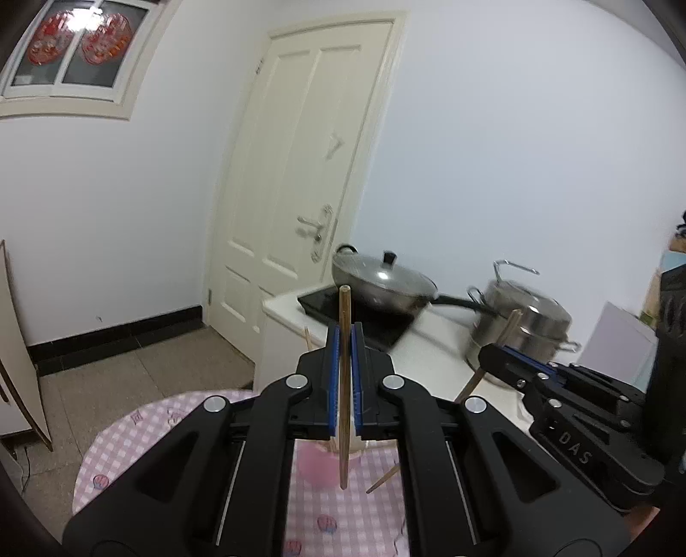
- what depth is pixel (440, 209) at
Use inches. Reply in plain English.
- The distance between the lens and pixel (440, 209) is 35.4 inches.
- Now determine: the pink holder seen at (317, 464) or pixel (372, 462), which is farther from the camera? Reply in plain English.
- From the camera's viewpoint, the farther of the pink holder seen at (317, 464) and pixel (372, 462) is pixel (372, 462).
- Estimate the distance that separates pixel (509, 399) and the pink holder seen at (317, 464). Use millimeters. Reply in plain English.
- The straight-line distance between pixel (509, 399) and the pink holder seen at (317, 464) is 496 millimeters.
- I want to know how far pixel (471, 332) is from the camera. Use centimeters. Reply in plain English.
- Measured from the camera, pixel (471, 332) is 64.4 centimeters away.
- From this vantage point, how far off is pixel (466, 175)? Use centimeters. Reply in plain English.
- The estimated depth of pixel (466, 175) from the camera is 83.8 centimeters.
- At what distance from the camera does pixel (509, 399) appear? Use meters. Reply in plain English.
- Measured from the camera, pixel (509, 399) is 0.496 meters away.
